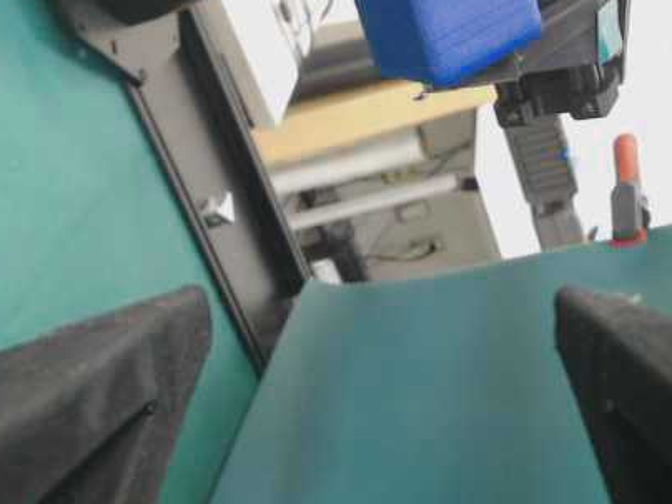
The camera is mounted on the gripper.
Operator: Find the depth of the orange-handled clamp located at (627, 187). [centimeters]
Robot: Close to 91.7 centimeters.
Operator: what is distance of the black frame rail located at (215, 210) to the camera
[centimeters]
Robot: Approximately 83.2 centimeters.
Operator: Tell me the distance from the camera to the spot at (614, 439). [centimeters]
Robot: Depth: 13.3 centimeters.
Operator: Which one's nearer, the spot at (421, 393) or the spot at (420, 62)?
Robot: The spot at (420, 62) is nearer the lens.
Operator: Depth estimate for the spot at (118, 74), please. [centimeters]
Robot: 75.3 centimeters or so.
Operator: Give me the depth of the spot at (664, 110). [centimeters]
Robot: 239.2 centimeters, roughly.
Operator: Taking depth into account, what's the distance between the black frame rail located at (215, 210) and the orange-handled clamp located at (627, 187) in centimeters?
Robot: Roughly 35.3 centimeters.
